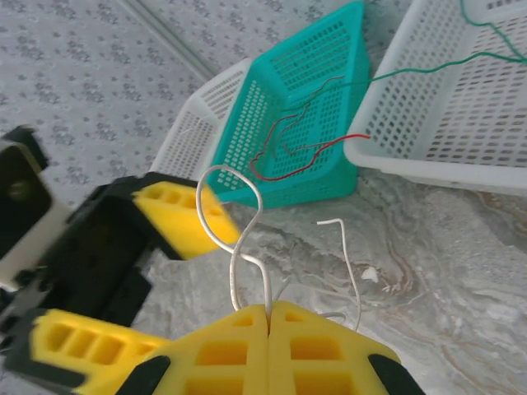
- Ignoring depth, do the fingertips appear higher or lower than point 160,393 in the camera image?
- In the camera image, the fingertips appear higher than point 160,393.
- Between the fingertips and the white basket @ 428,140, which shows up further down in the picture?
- In the picture, the fingertips appear further down.
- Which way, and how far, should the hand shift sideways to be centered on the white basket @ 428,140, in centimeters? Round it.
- I'd say 21 cm right.
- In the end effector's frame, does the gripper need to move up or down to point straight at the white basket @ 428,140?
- Move down.
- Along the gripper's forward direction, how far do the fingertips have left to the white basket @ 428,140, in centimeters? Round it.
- 34 cm.
